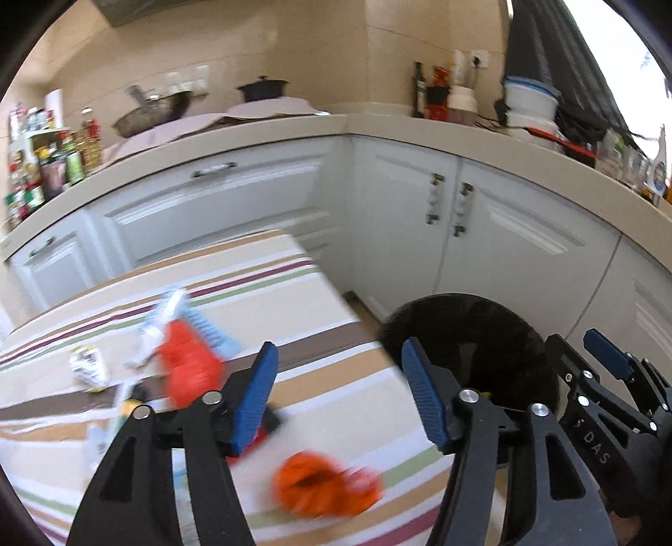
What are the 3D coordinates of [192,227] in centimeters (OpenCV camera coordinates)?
(-40.7, -14.9, 61.9)

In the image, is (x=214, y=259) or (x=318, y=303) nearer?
(x=318, y=303)

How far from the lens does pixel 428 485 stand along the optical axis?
12.2 centimetres

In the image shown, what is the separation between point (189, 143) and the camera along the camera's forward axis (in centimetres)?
48.4

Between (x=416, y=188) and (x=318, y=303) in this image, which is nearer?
(x=318, y=303)

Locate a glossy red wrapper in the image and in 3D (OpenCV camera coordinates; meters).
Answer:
[189, 366], at (-0.110, 0.062, 0.159)

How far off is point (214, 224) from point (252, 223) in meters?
0.113

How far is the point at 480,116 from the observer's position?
72.9 centimetres

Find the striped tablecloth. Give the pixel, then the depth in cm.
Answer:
[261, 294], 28.5 cm

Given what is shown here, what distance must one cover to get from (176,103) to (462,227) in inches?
35.80

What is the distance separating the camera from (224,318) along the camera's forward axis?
0.256m

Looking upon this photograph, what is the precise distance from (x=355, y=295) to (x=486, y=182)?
0.771m

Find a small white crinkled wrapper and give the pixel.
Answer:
[89,366]

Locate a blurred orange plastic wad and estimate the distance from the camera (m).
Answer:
(326, 485), 0.105 m

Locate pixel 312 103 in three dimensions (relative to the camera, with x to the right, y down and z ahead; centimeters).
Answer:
(-13.3, -86.6, 103.0)

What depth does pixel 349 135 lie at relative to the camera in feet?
2.291

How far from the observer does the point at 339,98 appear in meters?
0.843

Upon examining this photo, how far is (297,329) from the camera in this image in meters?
0.243

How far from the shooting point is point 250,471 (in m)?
0.134

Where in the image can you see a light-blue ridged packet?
(212,332)

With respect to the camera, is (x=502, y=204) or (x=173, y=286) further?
(x=502, y=204)

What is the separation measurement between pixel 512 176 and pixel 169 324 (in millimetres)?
524
